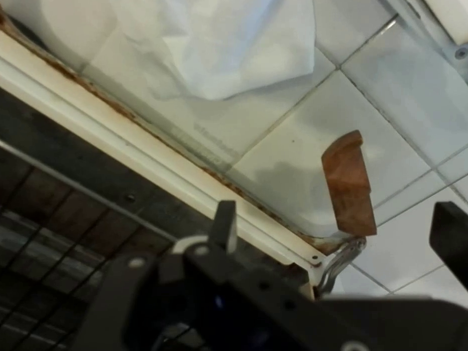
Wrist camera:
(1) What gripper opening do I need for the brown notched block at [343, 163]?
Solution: about 0.9 in
